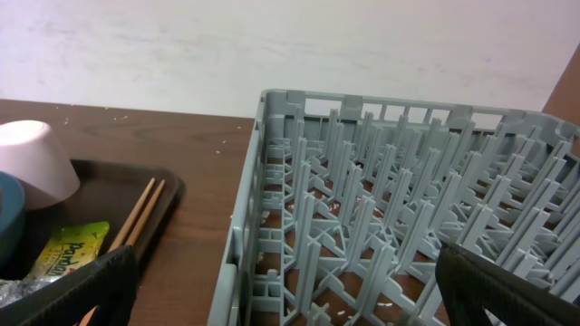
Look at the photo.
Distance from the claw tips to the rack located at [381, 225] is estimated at 28 cm.
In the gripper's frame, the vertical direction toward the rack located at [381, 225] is down.
